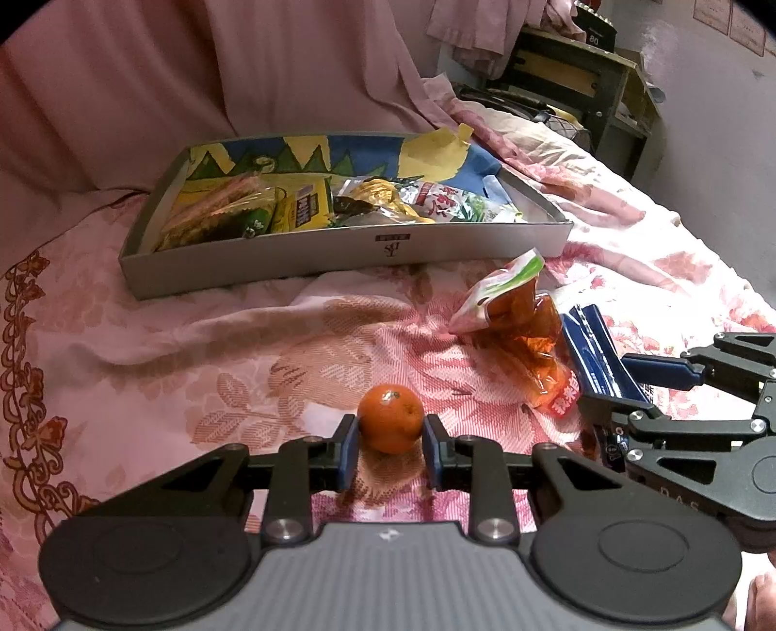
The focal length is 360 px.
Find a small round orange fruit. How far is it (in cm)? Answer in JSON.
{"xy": [389, 410], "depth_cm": 15.0}
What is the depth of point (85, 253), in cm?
21.2
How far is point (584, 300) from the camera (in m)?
0.298
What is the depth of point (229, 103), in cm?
37.6
